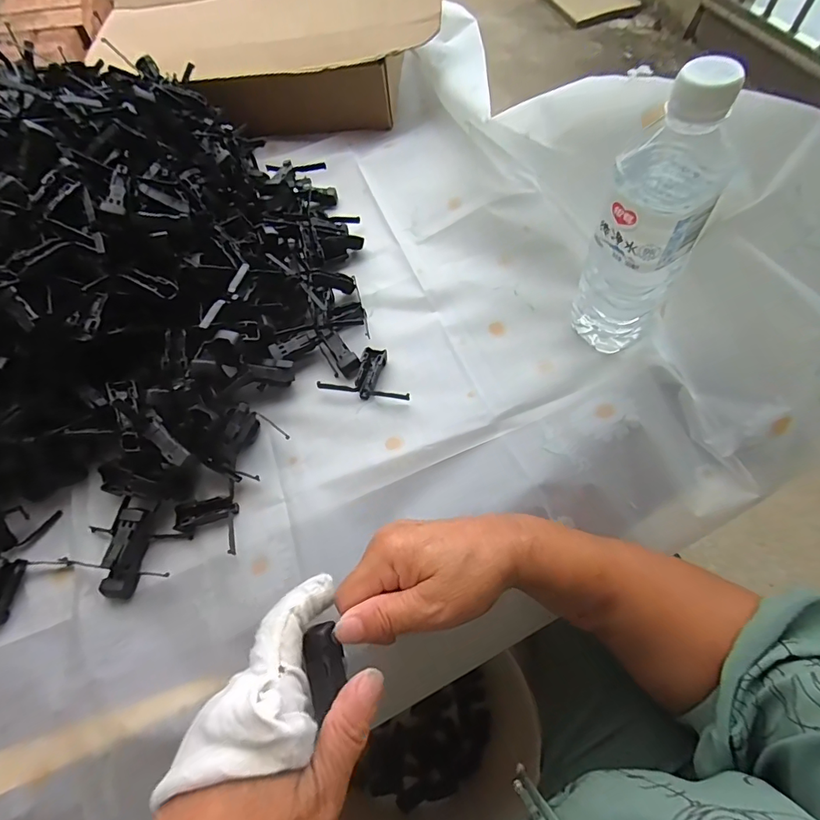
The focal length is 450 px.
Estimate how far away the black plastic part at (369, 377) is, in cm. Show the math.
Edge pixels: (316, 383), (410, 399)
True span ≈ 8.7 cm
Apparent span = √((410 − 316)² + (399 − 383)²) = 95 px
Depth = focal length × true span ÷ apparent span = 450 × 8.7 ÷ 95 = 41.2 cm
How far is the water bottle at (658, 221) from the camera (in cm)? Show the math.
Edge pixels: (733, 58), (581, 337)
True span ≈ 22.7 cm
Apparent span = √((733 − 581)² + (337 − 58)²) = 318 px
Depth = focal length × true span ÷ apparent span = 450 × 22.7 ÷ 318 = 32.1 cm
